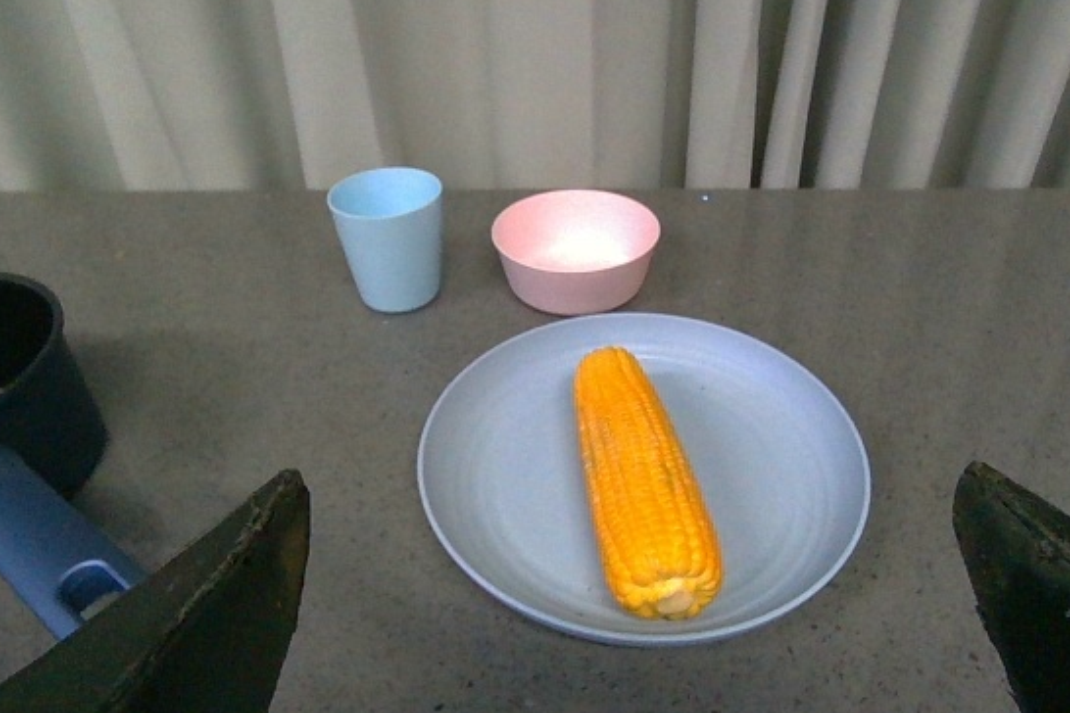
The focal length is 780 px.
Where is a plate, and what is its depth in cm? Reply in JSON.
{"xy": [771, 441], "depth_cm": 42.2}
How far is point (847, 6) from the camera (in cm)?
61.8
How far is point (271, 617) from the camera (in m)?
0.087
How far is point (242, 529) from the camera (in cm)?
8.4
